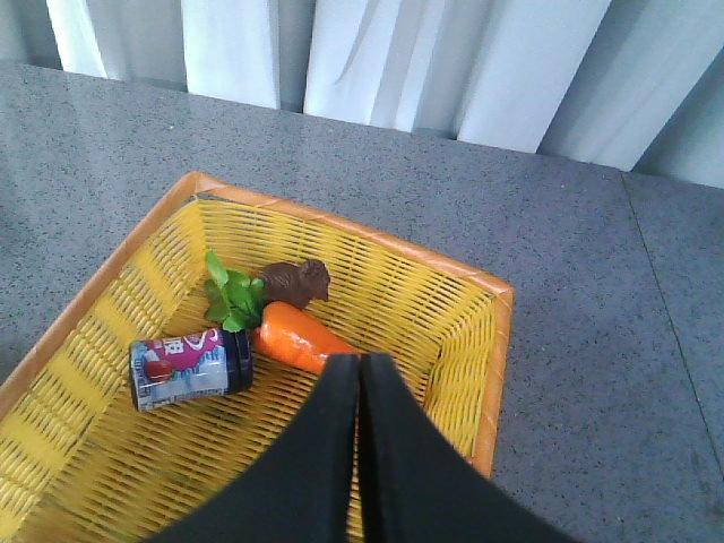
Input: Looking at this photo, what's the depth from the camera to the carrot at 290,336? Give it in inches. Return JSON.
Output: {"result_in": 15.7}
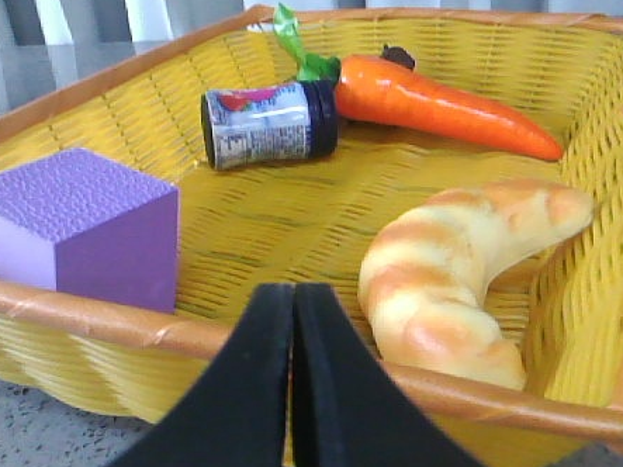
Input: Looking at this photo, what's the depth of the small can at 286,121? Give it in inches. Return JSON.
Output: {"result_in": 16.0}
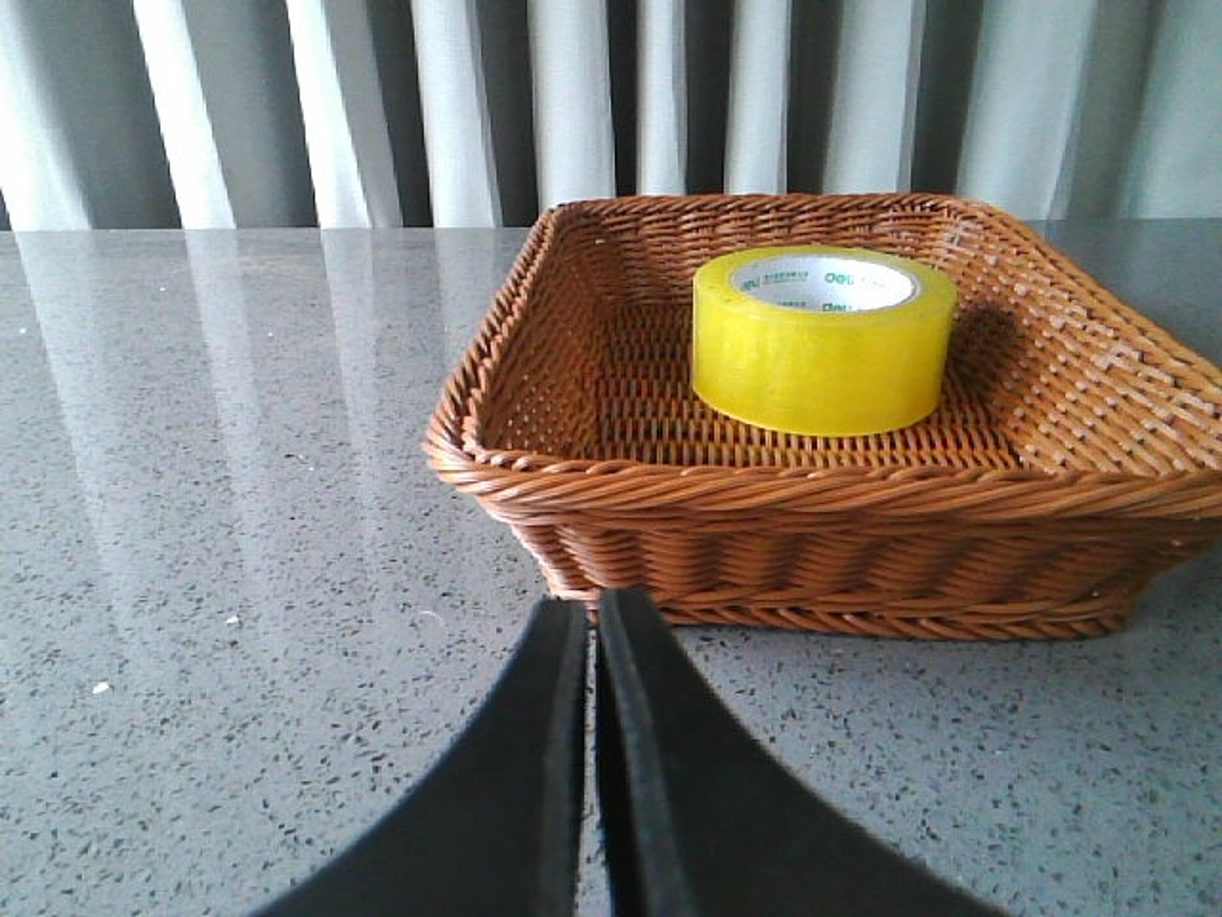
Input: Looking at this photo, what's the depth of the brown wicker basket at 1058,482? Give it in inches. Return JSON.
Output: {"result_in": 9.6}
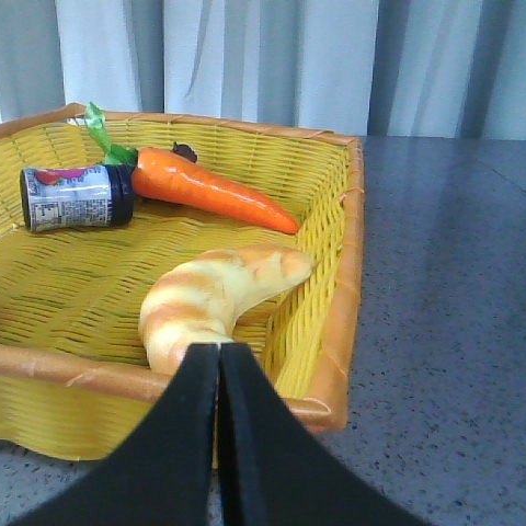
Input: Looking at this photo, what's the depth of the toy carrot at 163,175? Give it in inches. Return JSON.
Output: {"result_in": 16.7}
